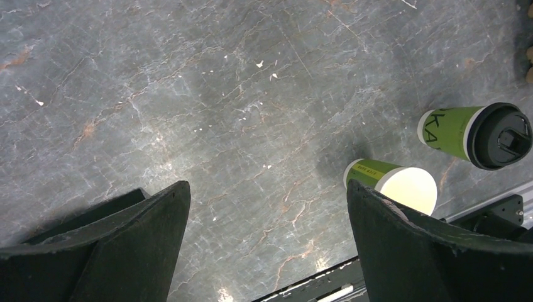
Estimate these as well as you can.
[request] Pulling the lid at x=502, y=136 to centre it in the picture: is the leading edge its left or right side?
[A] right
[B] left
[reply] B
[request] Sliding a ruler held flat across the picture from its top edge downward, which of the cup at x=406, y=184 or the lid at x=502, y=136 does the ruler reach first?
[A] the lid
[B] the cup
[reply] A
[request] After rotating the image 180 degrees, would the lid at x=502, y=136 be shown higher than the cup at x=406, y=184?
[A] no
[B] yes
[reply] A
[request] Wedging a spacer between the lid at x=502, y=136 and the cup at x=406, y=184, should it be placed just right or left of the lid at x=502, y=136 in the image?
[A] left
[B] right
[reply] A
